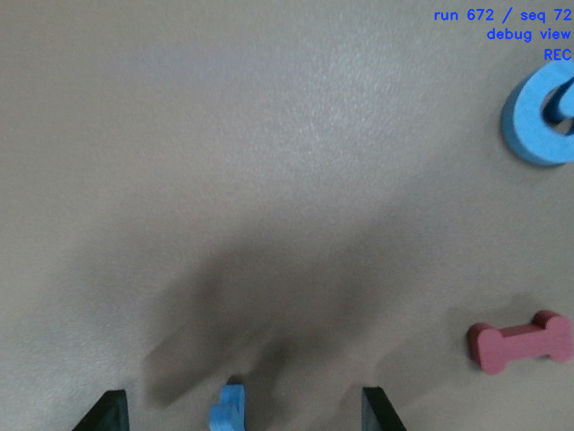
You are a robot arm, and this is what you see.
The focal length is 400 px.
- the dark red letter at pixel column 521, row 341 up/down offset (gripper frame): Up by 0.03 m
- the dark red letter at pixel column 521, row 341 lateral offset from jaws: Right by 0.10 m
